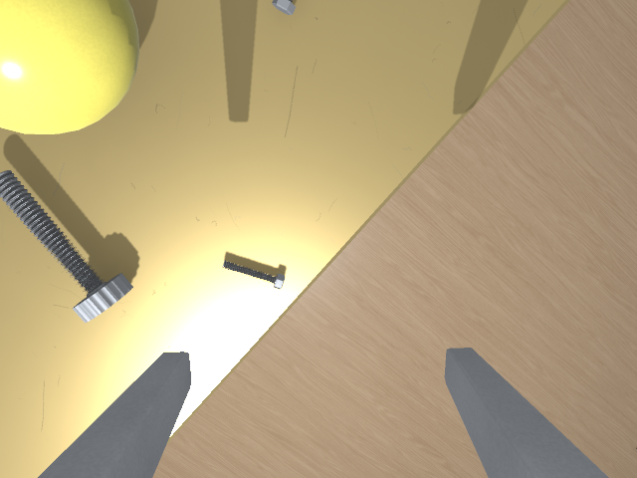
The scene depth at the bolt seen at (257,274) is 0.20 metres.
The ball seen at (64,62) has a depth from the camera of 0.13 metres.
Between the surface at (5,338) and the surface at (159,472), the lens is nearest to the surface at (5,338).
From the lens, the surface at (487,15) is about 0.18 metres away.
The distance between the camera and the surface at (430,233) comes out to 0.98 metres.
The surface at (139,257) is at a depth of 0.20 metres.
